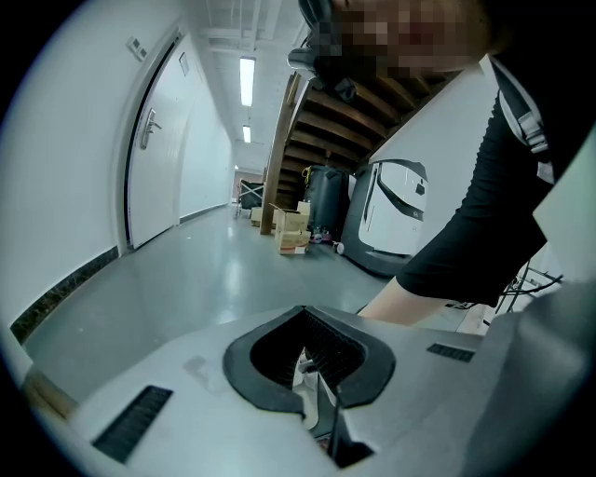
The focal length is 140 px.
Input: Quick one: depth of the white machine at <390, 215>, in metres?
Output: Approx. 1.05 meters.
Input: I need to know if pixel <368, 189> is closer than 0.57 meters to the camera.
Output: No.
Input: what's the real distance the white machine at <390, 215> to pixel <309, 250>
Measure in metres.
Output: Approx. 0.93 meters.
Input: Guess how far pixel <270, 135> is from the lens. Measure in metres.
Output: Approx. 3.74 meters.
